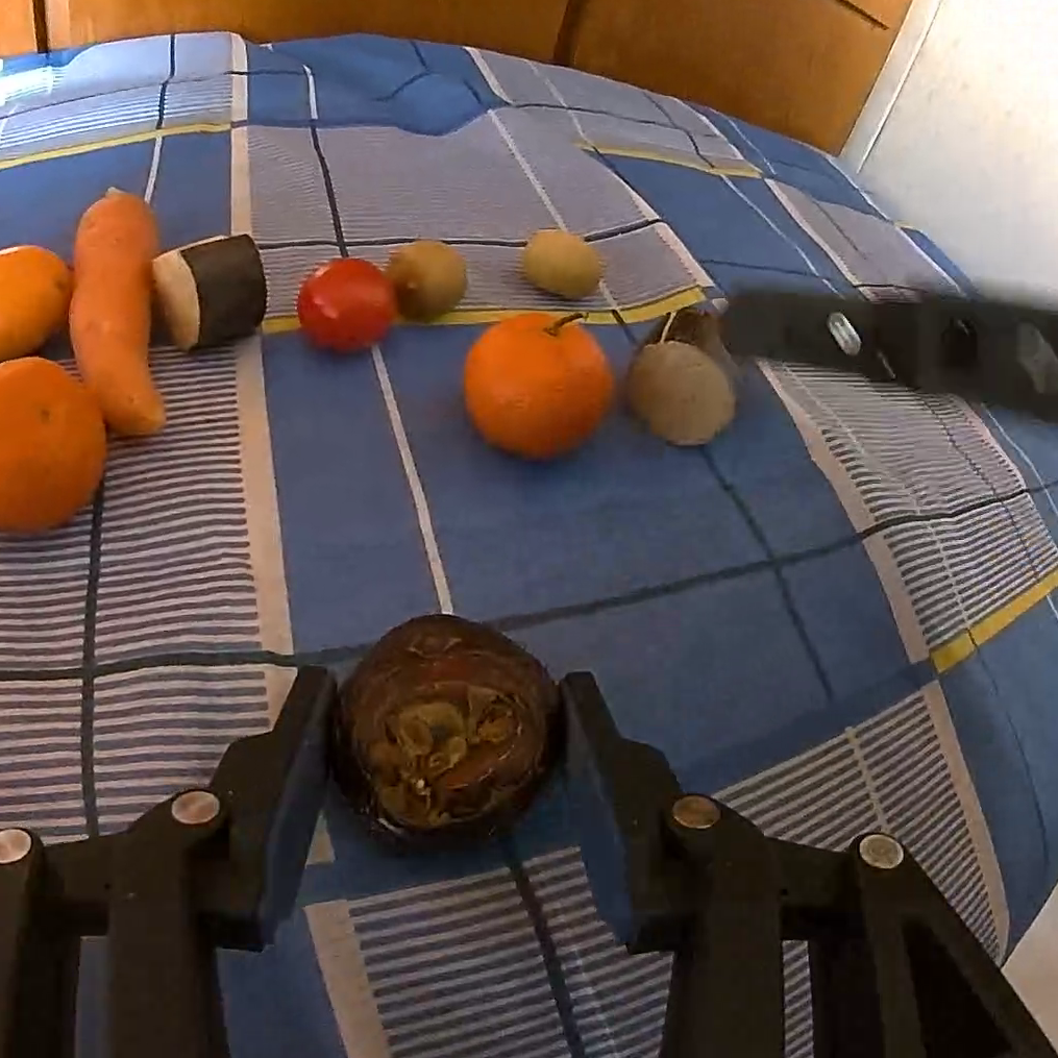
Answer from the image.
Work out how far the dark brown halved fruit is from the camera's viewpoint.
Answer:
0.10 m
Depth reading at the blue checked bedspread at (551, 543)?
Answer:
0.16 m
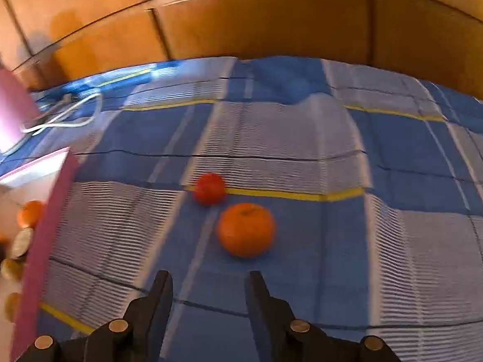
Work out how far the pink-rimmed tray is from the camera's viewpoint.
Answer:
0.23 m
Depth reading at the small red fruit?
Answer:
0.22 m
